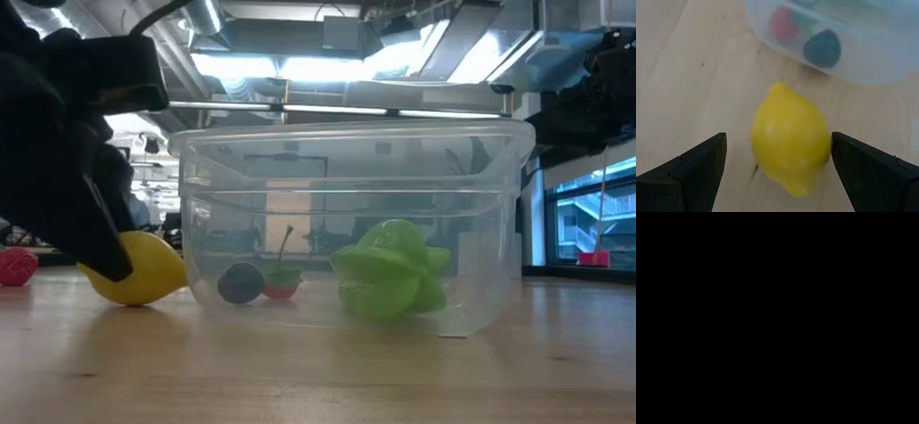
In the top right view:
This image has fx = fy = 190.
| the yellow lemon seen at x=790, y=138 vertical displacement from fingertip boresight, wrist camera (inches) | 0.4 up |
